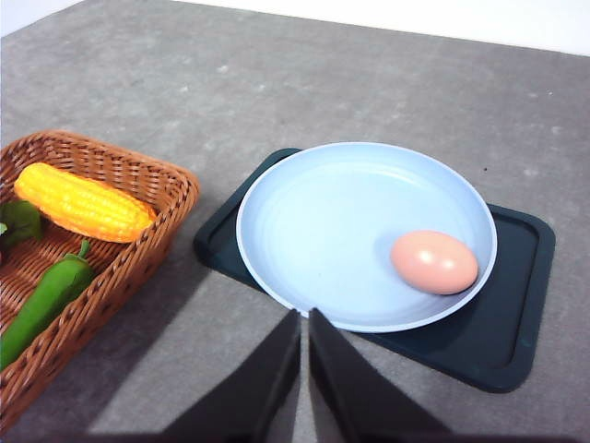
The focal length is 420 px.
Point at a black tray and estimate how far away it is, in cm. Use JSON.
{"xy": [517, 323], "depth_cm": 28.9}
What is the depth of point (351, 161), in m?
0.392
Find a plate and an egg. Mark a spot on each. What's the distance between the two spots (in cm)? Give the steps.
Plate: at (323, 230), depth ≈ 35.0 cm
Egg: at (433, 261), depth ≈ 28.1 cm
Difference across the image ≈ 7.4 cm
Depth difference = 35.0 - 28.1 = 6.9 cm
Straight-line distance = √(difference across the image² + depth difference²) = √(7.4² + 6.9²) = 10.1 cm
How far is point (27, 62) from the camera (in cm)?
63.1
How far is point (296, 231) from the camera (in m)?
0.351
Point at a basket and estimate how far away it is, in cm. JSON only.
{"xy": [138, 249], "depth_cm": 28.0}
